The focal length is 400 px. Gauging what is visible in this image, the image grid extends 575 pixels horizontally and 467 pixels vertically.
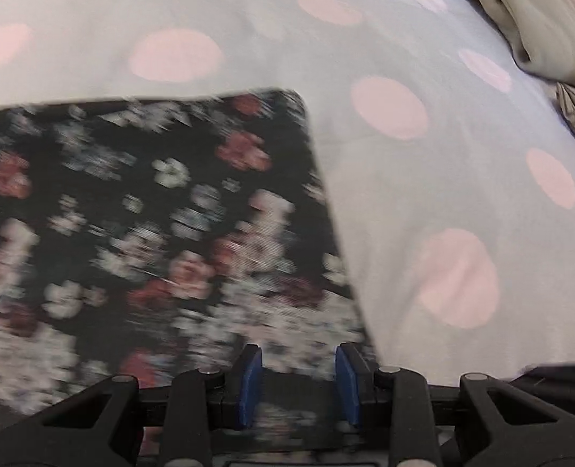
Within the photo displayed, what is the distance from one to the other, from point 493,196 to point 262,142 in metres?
0.172

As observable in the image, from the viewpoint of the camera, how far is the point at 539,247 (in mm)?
255

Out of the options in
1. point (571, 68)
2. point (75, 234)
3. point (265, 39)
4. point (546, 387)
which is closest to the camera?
point (546, 387)

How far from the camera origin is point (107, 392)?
8.3 centimetres

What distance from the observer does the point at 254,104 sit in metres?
0.237

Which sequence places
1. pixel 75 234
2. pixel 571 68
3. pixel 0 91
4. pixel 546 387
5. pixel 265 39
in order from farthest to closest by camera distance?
pixel 571 68 > pixel 265 39 > pixel 0 91 > pixel 75 234 > pixel 546 387

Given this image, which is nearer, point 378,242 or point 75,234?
point 75,234

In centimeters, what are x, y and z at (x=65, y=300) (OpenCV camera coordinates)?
(-10.4, 3.0, 16.3)

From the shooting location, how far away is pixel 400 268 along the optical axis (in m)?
0.219

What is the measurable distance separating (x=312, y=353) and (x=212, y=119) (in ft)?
0.462

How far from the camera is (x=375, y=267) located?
0.216 m

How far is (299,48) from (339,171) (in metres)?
0.125

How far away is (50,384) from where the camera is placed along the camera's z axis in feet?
0.471

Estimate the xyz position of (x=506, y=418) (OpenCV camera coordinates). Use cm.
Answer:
(5.0, 4.2, 7.4)

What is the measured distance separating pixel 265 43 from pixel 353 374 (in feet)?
0.875

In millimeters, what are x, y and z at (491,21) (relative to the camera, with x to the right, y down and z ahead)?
(273, -296, 434)

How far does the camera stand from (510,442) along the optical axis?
0.057m

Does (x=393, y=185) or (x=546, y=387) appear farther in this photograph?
(x=393, y=185)

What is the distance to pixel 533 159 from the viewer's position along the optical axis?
0.986ft

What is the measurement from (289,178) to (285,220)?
2.7 cm

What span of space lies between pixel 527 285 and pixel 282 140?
19.0 centimetres

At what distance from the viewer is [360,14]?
1.135ft

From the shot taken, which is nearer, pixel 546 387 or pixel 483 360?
pixel 546 387
